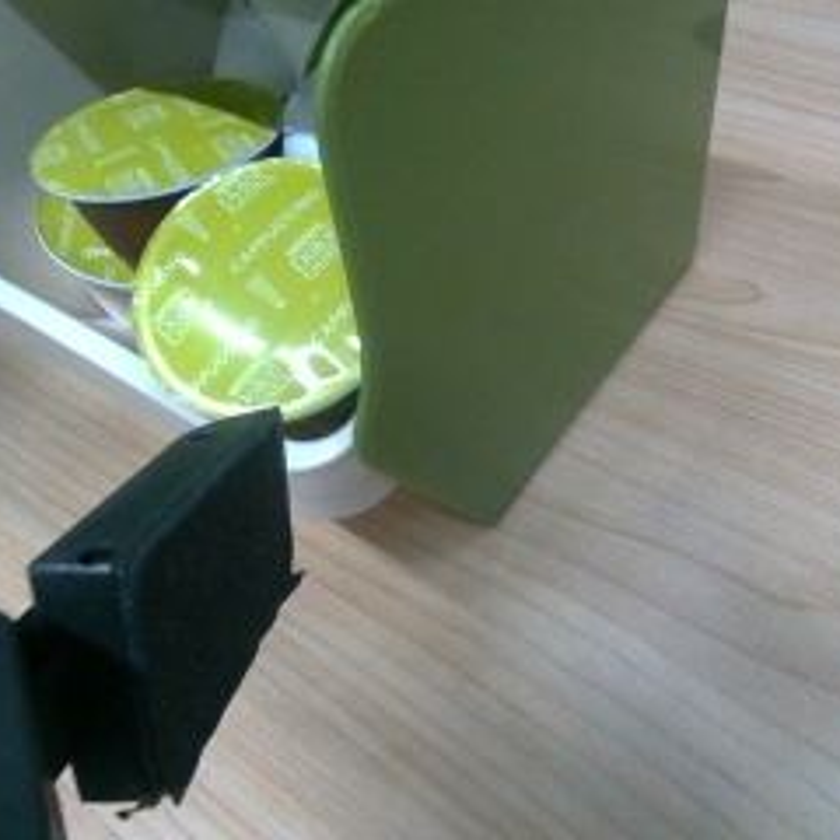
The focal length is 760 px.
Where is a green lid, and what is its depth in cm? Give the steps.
Pixel: (169, 131)
Edge pixels: (33, 164), (280, 115)
Size in the image = √((280 − 33)² + (164 − 115)²) = 252 px
True size ≈ 5.1 cm
Depth = focal length × true size ÷ size in the image = 760 × 5.1 ÷ 252 = 15.4 cm
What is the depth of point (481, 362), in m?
0.151
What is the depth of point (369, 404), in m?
0.123
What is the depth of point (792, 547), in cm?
18.3
